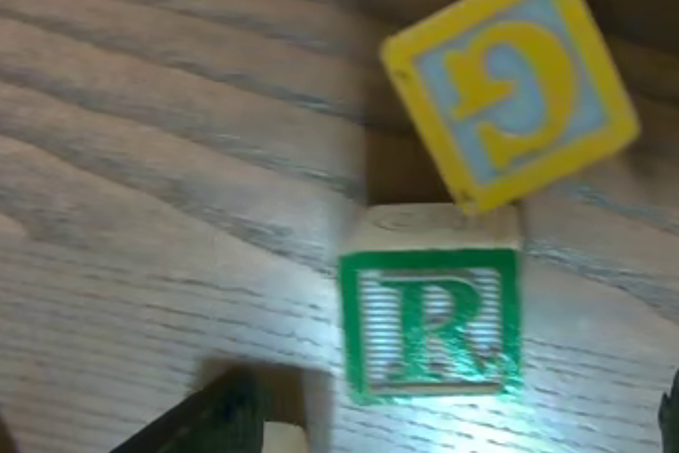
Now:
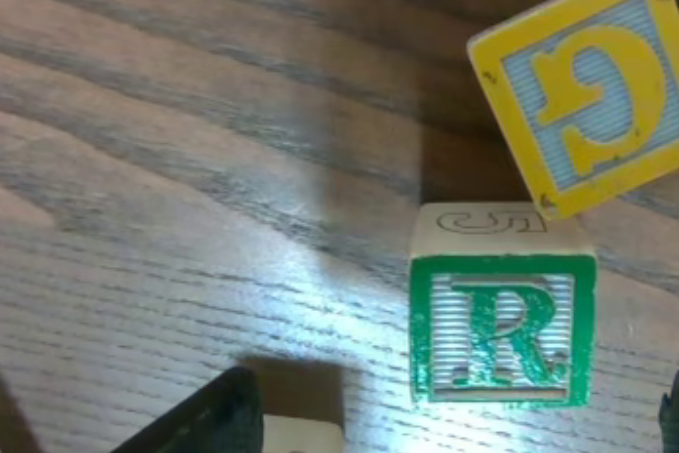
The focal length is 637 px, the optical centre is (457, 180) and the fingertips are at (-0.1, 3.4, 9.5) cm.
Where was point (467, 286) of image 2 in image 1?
[395, 281]
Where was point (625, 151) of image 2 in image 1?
[541, 144]
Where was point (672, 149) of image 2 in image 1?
[587, 141]
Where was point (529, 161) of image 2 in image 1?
[447, 156]
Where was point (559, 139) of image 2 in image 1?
[475, 134]
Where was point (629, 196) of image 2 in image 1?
[570, 193]
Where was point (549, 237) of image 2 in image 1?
[478, 233]
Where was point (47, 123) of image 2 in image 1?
[17, 138]
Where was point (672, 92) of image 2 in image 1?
[583, 85]
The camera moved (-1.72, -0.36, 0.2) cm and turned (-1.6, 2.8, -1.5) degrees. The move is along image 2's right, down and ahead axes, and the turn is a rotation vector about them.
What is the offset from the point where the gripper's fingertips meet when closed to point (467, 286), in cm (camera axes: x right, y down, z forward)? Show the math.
In image 1: (395, 281)
Lens distortion: small
Corrected for the turn = (395, 281) rotated by (1.6, -2.8, 1.5) degrees = (361, 261)
Parallax in x = 361 − 467 = -106 px
Pixels from centre = 361 − 457 = -96 px
Depth = (focal length × move right − pixels from centre × move ahead) / parallax = (637 × (-1.72) − (-96) × 0.2) / (-106) = (-1095.64 − (-19.2)) / (-106) = -1076.44 / (-106) = 10.2 cm
Right of the camera = (x − centre x) × depth / focal length = (467 − 457) × 10.2 / 637 = 0.2 cm
Down from the camera = (y − centre y) × depth / focal length = (286 − 180) × 10.2 / 637 = 1.7 cm
From the fingertips = (right, down, depth) − fingertips = (0.2, 1.7, 10.2) − (-0.1, 3.4, 9.5) = (0.3, -1.7, 0.7) cm
Between the fingers? maybe
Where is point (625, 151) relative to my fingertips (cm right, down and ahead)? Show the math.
In image 1: (541, 144)
Lens distortion: small
Corrected for the turn = (541, 144) rotated by (1.6, -2.8, 1.5) degrees = (511, 128)
Parallax in x = 511 − 625 = -114 px
Pixels from centre = 511 − 457 = 54 px
Depth = (focal length × move right − pixels from centre × move ahead) / parallax = (637 × (-1.72) − 54 × 0.2) / (-114) = (-1095.64 − 10.8) / (-114) = -1106.44 / (-114) = 9.7 cm
Right of the camera = (x − centre x) × depth / focal length = (625 − 457) × 9.7 / 637 = 2.6 cm
Down from the camera = (y − centre y) × depth / focal length = (151 − 180) × 9.7 / 637 = -0.4 cm
From the fingertips = (right, down, depth) − fingertips = (2.6, -0.4, 9.7) − (-0.1, 3.4, 9.5) = (2.7, -3.8, 0.2) cm
Between the fingers? no
